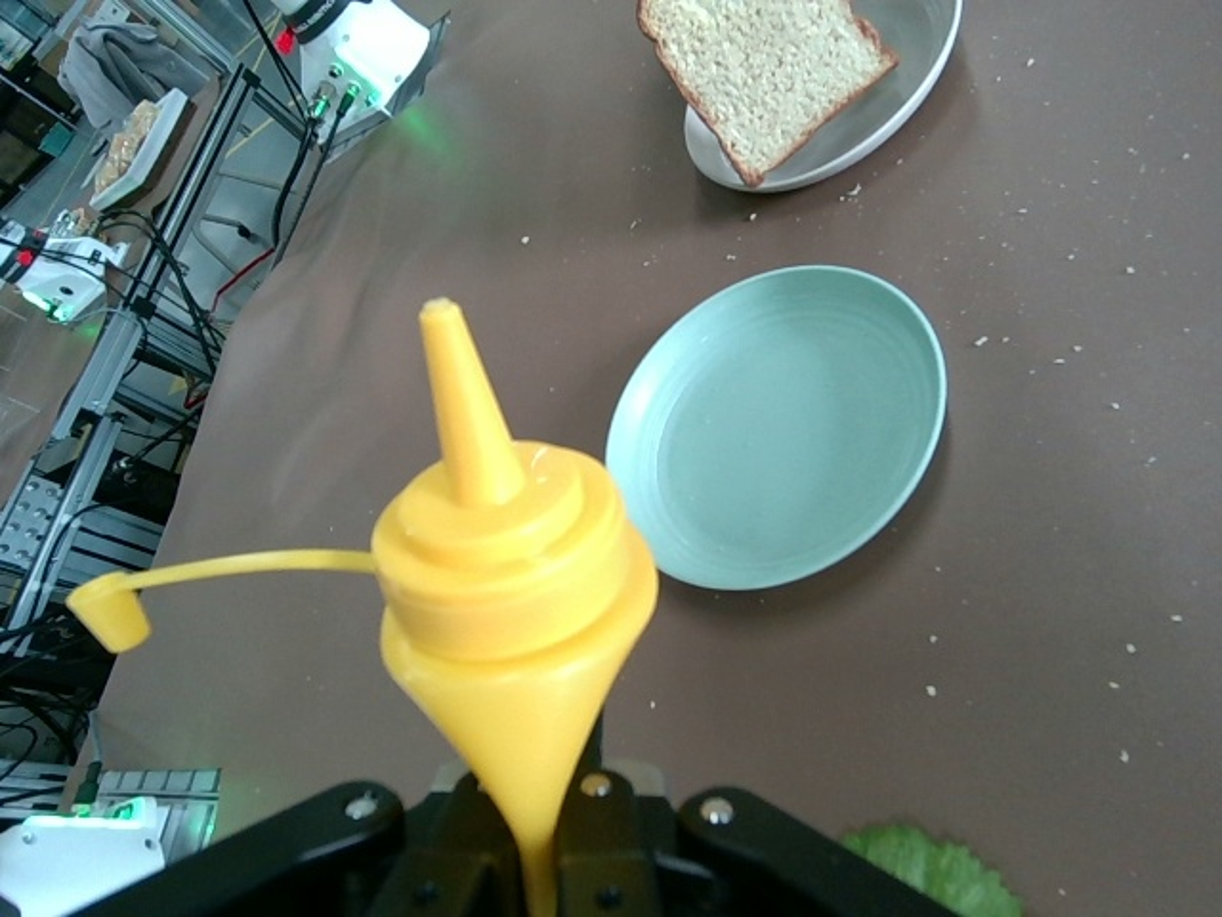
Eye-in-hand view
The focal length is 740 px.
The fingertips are 21.1 cm off the tabletop.
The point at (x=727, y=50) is 6.7 cm above the tabletop.
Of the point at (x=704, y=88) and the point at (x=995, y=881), the point at (x=995, y=881) is lower.
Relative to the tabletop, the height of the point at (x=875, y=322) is 1.5 cm.
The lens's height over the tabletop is 34.8 cm.
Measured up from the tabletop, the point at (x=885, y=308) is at 2.0 cm.
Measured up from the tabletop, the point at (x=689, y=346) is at 1.7 cm.
